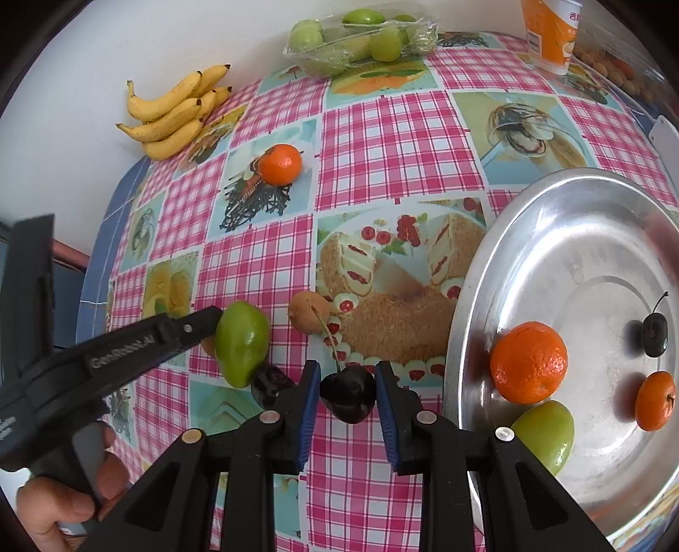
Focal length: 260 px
Distance of the spot at pixel (420, 156) from the lens? No need to be exact. Don't use digits.
Answer:
Six inches
Distance of the spot at pixel (306, 369) from the lens? No need to be exact. Don't use digits.
Answer:
Four inches
Distance of the spot at pixel (432, 186) from the lens? No need to be exact. Don't use digits.
Answer:
Six inches
